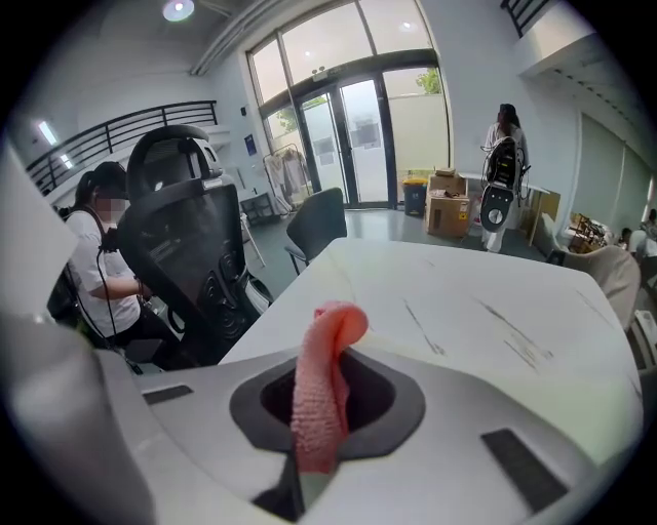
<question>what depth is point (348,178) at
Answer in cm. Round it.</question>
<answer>272 centimetres</answer>
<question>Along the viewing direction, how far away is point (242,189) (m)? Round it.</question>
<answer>3.57 metres</answer>
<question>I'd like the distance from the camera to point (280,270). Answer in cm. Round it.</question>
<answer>179 centimetres</answer>
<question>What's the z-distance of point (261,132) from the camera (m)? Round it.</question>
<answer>2.61 metres</answer>
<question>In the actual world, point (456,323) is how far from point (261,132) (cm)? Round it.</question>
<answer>427 centimetres</answer>
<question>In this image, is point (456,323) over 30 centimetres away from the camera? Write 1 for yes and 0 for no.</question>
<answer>0</answer>
